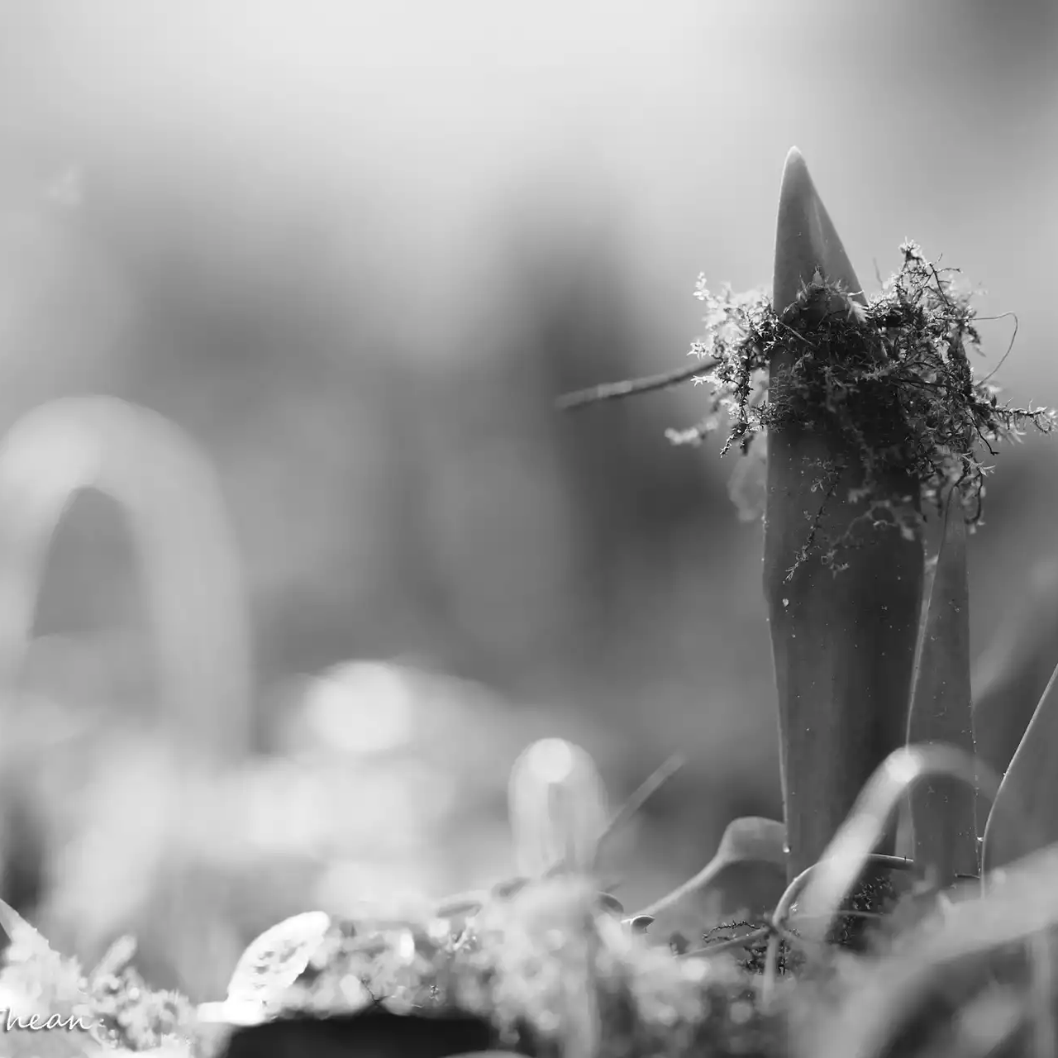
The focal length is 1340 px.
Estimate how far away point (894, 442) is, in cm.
11.4
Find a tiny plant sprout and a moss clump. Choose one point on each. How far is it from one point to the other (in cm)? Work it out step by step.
Tiny plant sprout: pixel (809, 592), depth ≈ 11.4 cm
Moss clump: pixel (867, 384), depth ≈ 11.2 cm
Offset across the image ≈ 1.8 cm
Depth offset = 11.4 − 11.2 = 0.2 cm
Total distance = √(offset across the image² + depth offset²) = √(1.8² + 0.2²) = 1.8 cm
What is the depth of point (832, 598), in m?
0.114
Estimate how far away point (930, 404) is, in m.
0.111
